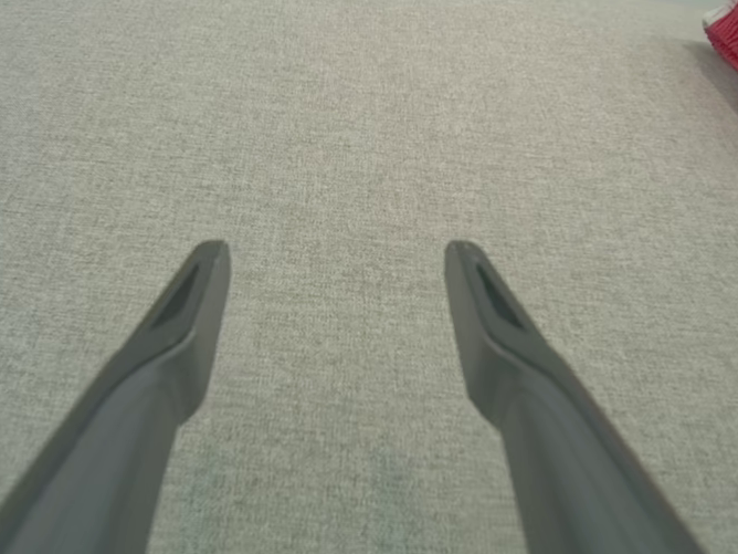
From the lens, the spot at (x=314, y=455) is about 15 cm away.
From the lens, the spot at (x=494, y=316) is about 9 cm away.
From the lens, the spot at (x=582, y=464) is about 7 cm away.
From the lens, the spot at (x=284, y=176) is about 20 cm away.
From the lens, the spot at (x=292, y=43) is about 26 cm away.
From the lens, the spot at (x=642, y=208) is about 22 cm away.
